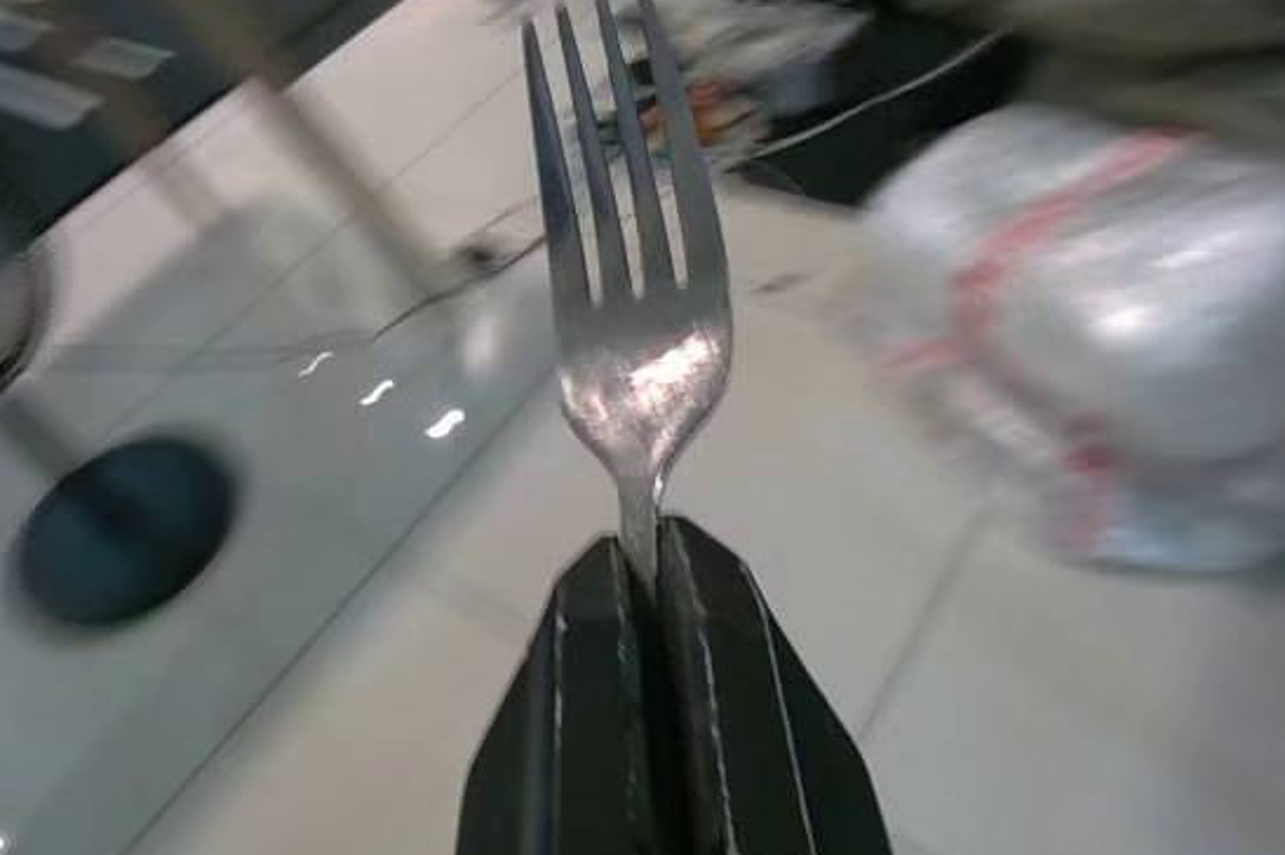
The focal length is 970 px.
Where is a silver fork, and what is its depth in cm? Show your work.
Pixel: (642, 351)
Endpoints: (553, 301), (726, 282)
Apparent span = sqrt((726 - 553)**2 + (301 - 282)**2) = 174 px
Real span ~ 2.3 cm
Depth = focal length * real span / apparent span = 970 * 2.3 / 174 = 12.8 cm
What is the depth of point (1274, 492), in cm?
80.7
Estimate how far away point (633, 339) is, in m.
0.12
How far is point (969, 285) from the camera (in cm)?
87.5
